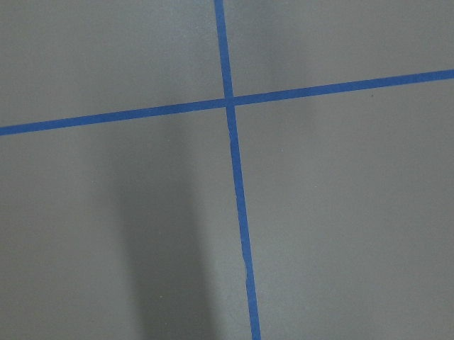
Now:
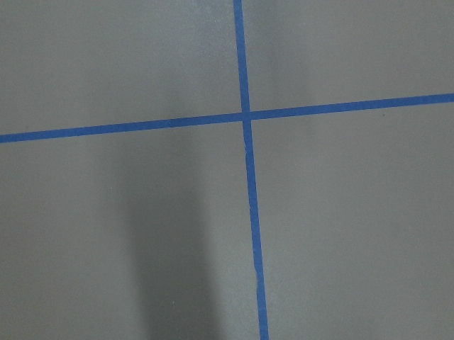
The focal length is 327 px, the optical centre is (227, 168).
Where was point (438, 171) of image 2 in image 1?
[430, 153]
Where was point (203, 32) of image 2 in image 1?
[182, 15]
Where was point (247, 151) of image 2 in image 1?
[231, 139]
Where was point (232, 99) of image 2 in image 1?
[214, 84]
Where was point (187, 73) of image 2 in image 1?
[166, 59]
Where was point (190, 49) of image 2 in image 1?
[169, 34]
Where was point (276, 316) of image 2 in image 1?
[266, 307]
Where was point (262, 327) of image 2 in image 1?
[253, 319]
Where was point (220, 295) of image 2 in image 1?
[208, 288]
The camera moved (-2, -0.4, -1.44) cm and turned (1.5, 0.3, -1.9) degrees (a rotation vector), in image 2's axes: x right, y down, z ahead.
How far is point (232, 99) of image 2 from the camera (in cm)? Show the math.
Match in image 1: (214, 84)
Lens distortion: small
Corrected for the turn = (214, 84) rotated by (-1.5, -0.3, 1.9) degrees = (215, 93)
Parallax in x = 215 - 232 = -17 px
Pixels from centre = 215 - 227 = -12 px
Depth = (focal length * move right - pixels from centre * move ahead) / parallax = (327 * (-2) - (-12) * (-1.44)) / (-17) = (-654 - 17.28) / (-17) = -671.28 / (-17) = 39.5 cm
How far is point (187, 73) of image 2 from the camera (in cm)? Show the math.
Match in image 1: (166, 59)
Lens distortion: small
Corrected for the turn = (166, 59) rotated by (-1.5, -0.3, 1.9) degrees = (168, 66)
Parallax in x = 168 - 187 = -19 px
Pixels from centre = 168 - 227 = -59 px
Depth = (focal length * move right - pixels from centre * move ahead) / parallax = (327 * (-2) - (-59) * (-1.44)) / (-19) = (-654 - 84.96) / (-19) = -738.96 / (-19) = 38.9 cm
